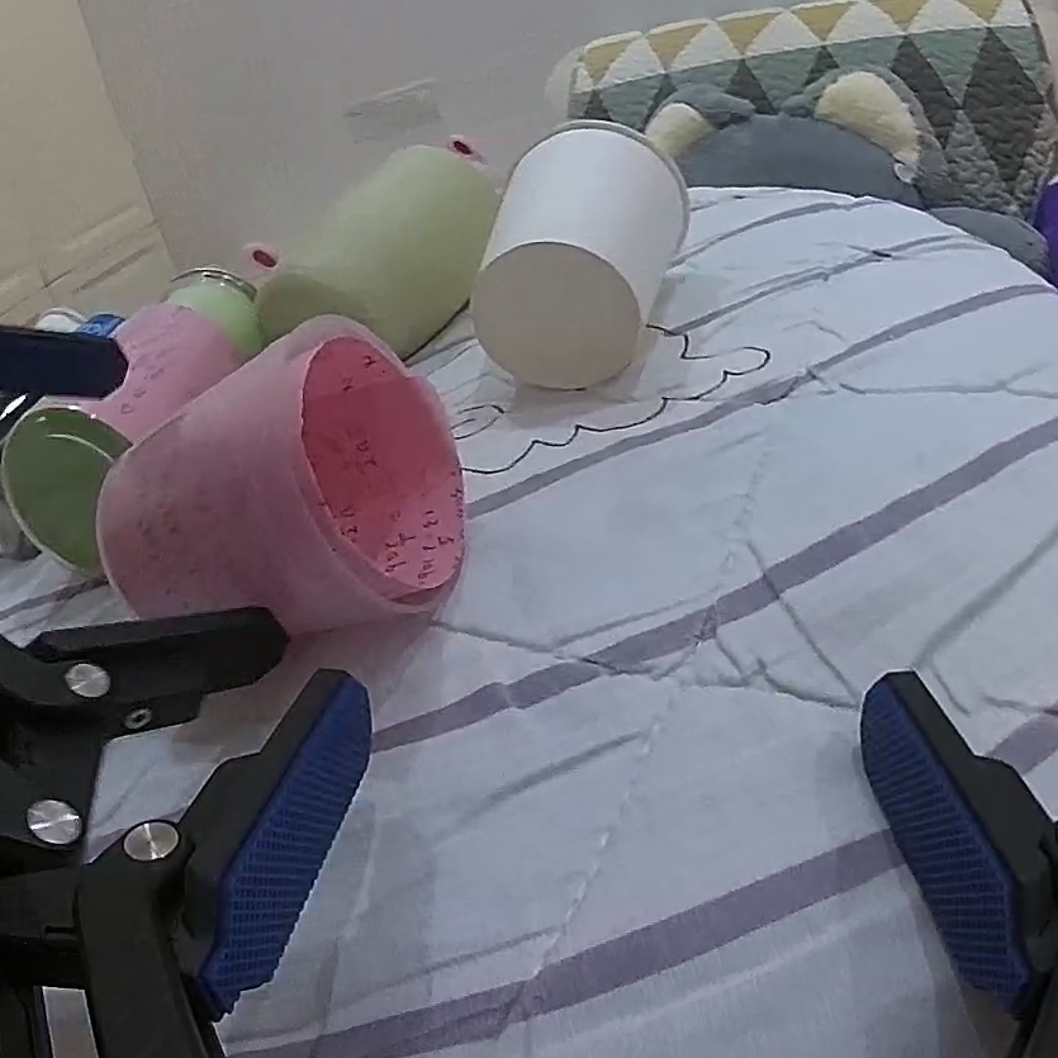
Input: From the camera, which is not to the right of the other, the white paper cup at pixel (594, 216) or the pink cup at pixel (305, 489)?
Output: The pink cup
Input: Which of the pink cup at pixel (305, 489) or the white paper cup at pixel (594, 216) could the wrist camera touch with a longer straight move?
Output: The white paper cup
Input: After applying np.flipud to the image, which would appear higher, the white paper cup at pixel (594, 216) or the pink cup at pixel (305, 489)?
Output: The pink cup
Input: Viewing this image upside down (turned, not mirrored), which side of the white paper cup at pixel (594, 216) is the pink cup at pixel (305, 489) on, left or right?
Output: Right
Input: With a depth crop keeping only points farther than some threshold, which of the white paper cup at pixel (594, 216) or the pink cup at pixel (305, 489) could be kept while the other is removed?
Output: The white paper cup
